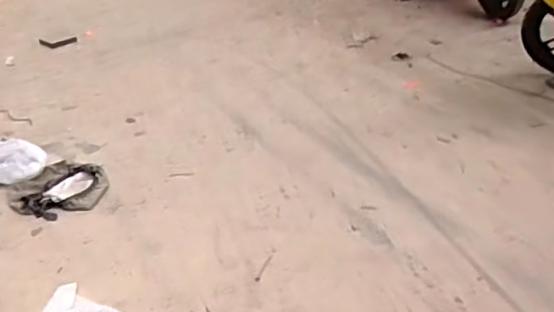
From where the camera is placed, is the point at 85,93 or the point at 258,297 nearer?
the point at 258,297

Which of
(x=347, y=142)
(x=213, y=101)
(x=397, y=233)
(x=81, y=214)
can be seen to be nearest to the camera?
(x=397, y=233)

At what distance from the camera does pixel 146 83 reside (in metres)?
2.558

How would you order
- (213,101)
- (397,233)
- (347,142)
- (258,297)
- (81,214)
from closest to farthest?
(258,297) < (397,233) < (81,214) < (347,142) < (213,101)

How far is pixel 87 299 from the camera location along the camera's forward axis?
1.337 meters

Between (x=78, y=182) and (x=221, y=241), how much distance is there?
1.884 ft

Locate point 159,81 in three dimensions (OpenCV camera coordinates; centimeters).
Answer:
(-52.5, -32.4, 256.9)

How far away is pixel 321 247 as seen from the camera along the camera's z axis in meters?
1.475

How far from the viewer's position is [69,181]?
5.944 ft

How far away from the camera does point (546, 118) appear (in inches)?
82.14

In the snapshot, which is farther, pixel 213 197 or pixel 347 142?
pixel 347 142

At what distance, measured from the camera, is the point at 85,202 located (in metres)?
1.722

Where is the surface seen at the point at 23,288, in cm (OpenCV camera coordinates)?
(-62.4, 32.6, 136.7)

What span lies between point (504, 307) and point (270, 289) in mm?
489

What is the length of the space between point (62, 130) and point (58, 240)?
784 millimetres

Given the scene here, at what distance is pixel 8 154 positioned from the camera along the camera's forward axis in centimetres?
185.9

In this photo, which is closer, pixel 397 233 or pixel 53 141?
pixel 397 233

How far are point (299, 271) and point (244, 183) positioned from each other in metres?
0.441

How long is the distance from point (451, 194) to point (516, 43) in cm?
134.6

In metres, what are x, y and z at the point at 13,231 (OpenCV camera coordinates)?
(-0.767, 0.220, 1.619)

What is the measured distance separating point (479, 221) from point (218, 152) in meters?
0.840

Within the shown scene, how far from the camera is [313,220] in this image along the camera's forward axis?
1.589 meters

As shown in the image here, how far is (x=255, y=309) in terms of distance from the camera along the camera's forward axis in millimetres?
1285
